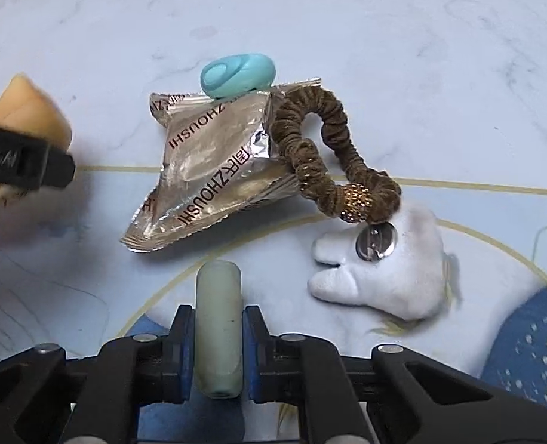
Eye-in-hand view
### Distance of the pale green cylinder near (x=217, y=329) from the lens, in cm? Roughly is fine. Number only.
13

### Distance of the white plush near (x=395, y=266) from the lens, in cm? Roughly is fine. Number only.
17

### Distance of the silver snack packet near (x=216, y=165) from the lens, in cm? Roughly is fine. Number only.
19

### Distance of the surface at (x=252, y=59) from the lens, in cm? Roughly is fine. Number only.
21

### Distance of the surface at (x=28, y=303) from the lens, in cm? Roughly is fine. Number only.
20

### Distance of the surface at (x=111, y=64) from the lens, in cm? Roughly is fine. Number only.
30

